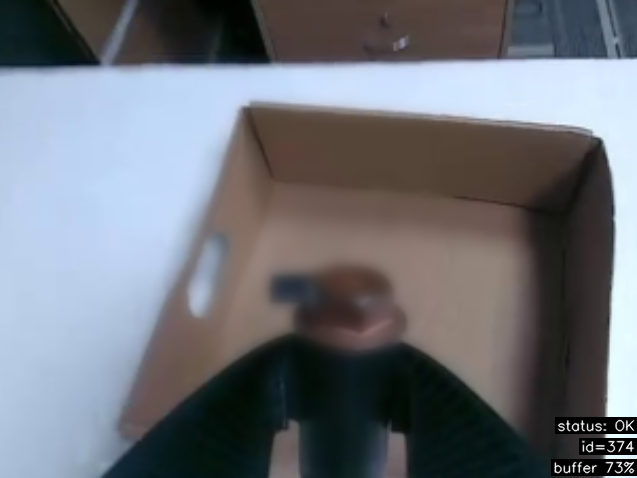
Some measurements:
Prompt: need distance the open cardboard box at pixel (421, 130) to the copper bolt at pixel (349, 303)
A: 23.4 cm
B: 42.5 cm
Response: A

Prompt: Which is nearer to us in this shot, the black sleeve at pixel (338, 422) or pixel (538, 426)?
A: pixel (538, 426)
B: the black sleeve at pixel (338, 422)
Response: B

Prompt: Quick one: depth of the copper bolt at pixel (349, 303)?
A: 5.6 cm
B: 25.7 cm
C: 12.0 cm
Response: C

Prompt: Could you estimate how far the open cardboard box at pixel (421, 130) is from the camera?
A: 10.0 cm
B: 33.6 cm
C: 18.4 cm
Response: B

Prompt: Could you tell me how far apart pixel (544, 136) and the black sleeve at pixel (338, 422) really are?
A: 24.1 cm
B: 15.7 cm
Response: A

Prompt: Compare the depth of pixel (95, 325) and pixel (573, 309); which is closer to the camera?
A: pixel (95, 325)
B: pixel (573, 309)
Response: B

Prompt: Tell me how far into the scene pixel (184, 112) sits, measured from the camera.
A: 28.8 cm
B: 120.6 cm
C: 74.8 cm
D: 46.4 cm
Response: D

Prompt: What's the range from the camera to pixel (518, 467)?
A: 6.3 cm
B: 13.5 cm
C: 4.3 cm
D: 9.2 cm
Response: D

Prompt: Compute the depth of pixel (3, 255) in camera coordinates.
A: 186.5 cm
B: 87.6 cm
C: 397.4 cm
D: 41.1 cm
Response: D

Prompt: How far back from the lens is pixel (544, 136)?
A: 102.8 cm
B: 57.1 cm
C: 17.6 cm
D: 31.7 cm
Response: D

